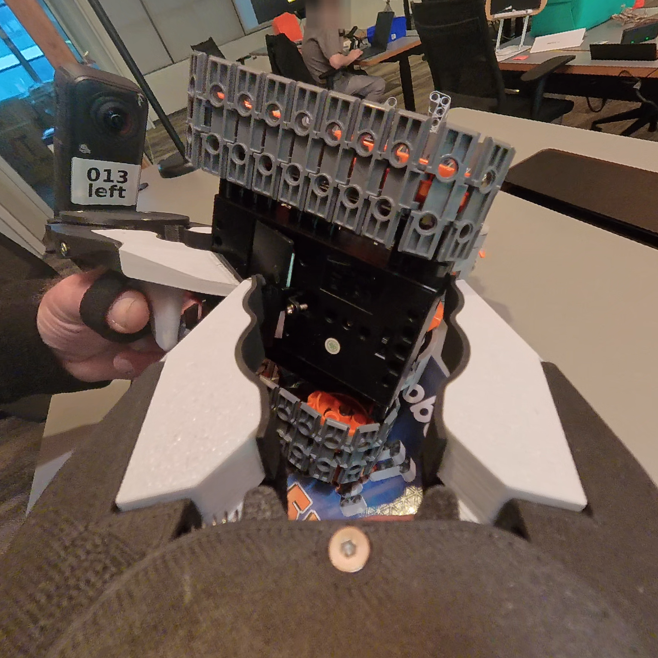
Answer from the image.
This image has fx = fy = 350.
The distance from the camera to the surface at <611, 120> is 197.0 cm.
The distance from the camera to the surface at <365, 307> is 13.0 cm.
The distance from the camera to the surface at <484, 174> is 9.4 cm.
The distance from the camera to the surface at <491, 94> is 137.9 cm.
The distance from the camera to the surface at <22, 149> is 410.3 cm.
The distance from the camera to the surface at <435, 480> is 16.3 cm.
